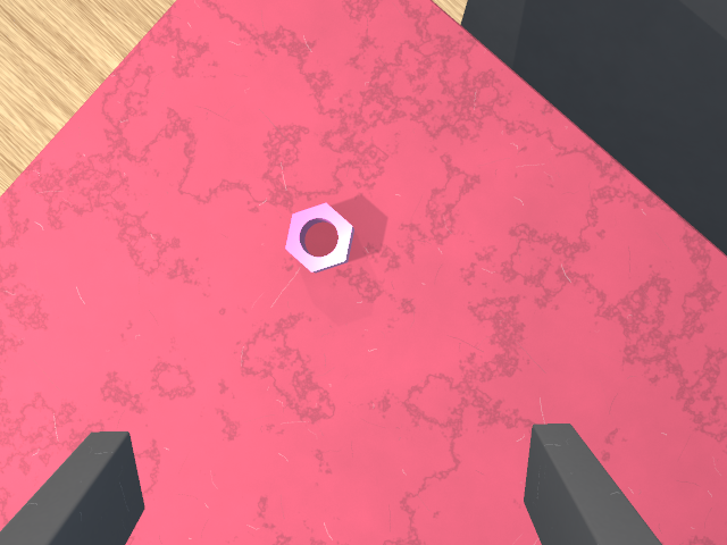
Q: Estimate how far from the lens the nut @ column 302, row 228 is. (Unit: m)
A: About 0.300 m from the camera.
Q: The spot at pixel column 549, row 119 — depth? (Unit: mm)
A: It's about 312 mm away.
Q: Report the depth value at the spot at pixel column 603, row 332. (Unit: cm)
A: I'd say 30.7 cm.
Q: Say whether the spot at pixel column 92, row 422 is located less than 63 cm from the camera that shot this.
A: yep
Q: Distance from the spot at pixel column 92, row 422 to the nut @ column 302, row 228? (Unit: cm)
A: It's about 19.5 cm.
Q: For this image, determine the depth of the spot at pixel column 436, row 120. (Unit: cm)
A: I'd say 31.5 cm.
